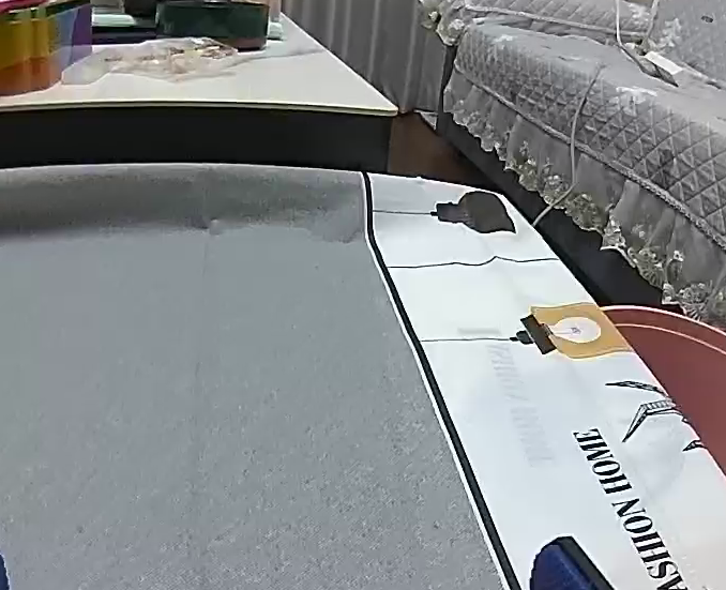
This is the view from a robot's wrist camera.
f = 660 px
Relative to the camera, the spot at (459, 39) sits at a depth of 1791 millimeters.
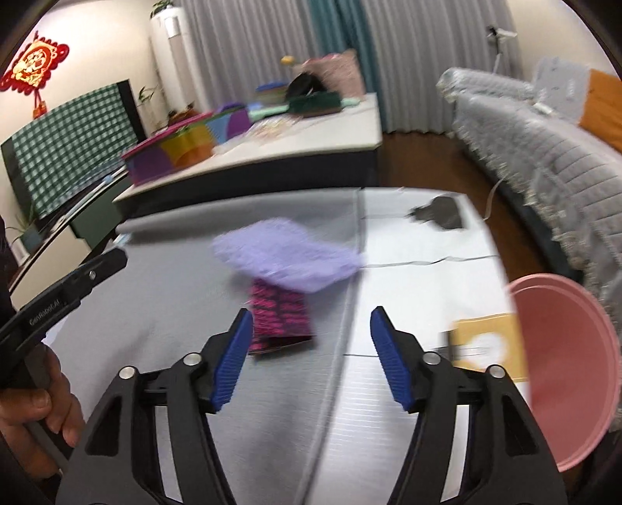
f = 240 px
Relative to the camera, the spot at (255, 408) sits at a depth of 150 millimeters.
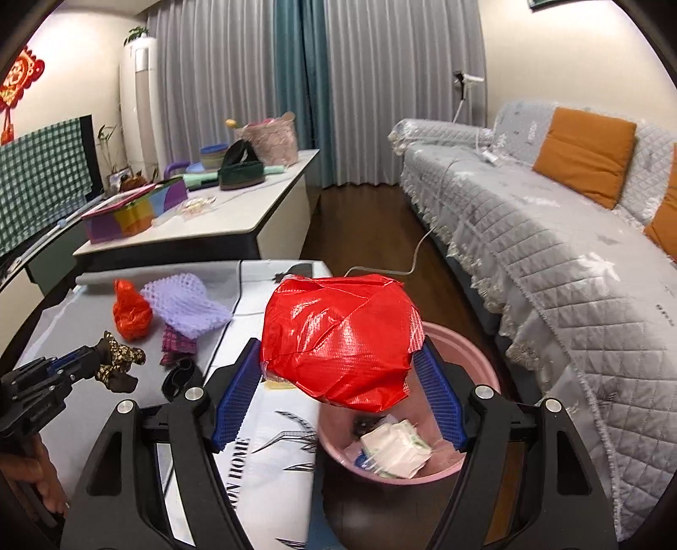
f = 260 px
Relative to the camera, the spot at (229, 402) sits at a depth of 75 millimeters.
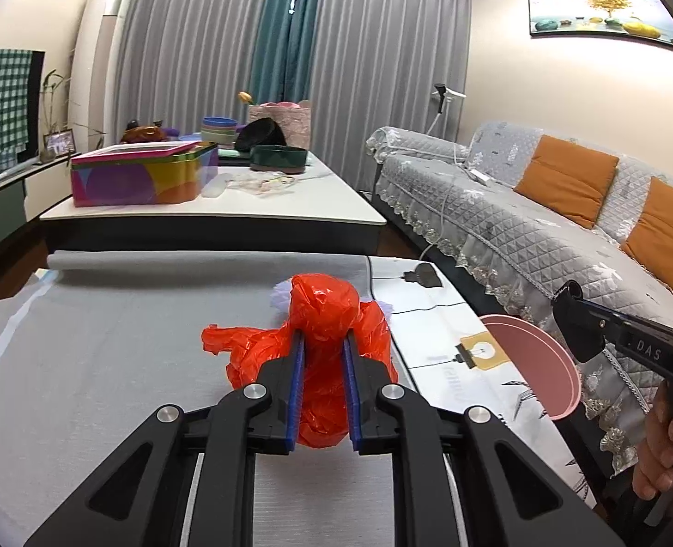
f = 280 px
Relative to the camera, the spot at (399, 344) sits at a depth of 332 millimeters.
